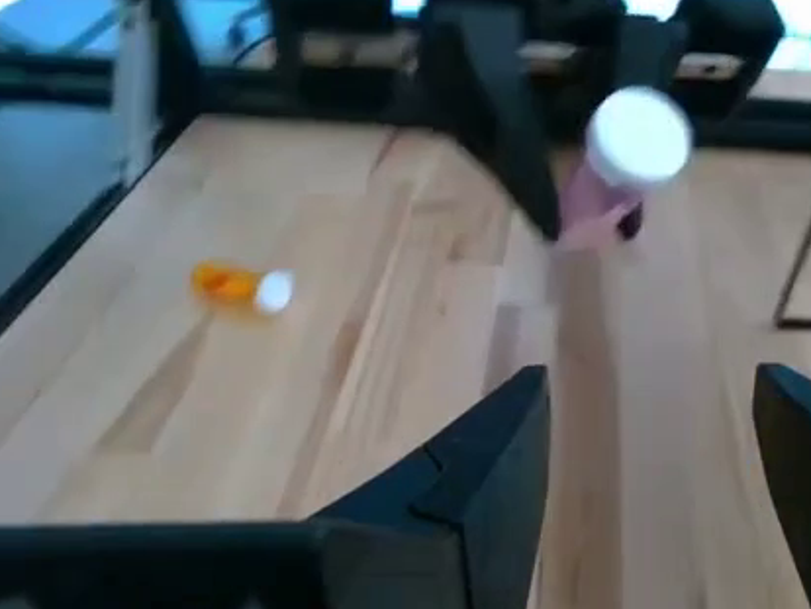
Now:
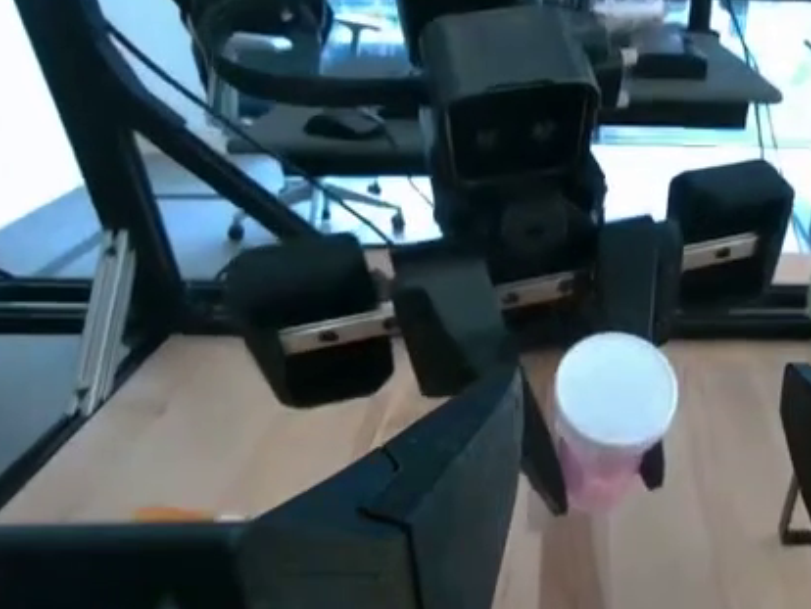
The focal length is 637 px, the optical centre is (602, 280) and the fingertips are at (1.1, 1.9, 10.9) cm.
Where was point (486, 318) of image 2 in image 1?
[513, 65]
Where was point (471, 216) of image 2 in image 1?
out of view
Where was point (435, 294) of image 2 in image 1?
[468, 30]
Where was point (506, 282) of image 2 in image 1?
[535, 40]
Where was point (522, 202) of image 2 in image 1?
out of view
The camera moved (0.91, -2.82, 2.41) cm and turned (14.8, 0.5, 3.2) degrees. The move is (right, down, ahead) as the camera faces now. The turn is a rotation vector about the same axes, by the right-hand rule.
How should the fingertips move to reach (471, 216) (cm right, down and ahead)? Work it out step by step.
Same point in image 1: out of view, so can't triangulate
Estimated depth ~ 21.3 cm
Right of the camera = (x - centre x) * depth / focal length = (471 - 602) * 21.3 / 637 = -4.4 cm
Down from the camera = (y - centre y) * depth / focal length = (216 - 280) * 21.3 / 637 = -2.1 cm
Offset = (right, down, depth) - fingertips = (-4.4, -2.1, 21.3) - (1.1, 1.9, 10.9) = (-5.5, -4.0, 10.4) cm
Between the fingers? no
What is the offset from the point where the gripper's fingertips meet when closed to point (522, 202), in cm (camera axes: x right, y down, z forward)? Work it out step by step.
Same point in image 1: out of view, so can't triangulate
Estimated depth ~ 21.3 cm
Right of the camera = (x - centre x) * depth / focal length = (522 - 602) * 21.3 / 637 = -2.7 cm
Down from the camera = (y - centre y) * depth / focal length = (202 - 280) * 21.3 / 637 = -2.6 cm
Offset = (right, down, depth) - fingertips = (-2.7, -2.6, 21.3) - (1.1, 1.9, 10.9) = (-3.8, -4.5, 10.4) cm
Between the fingers? no
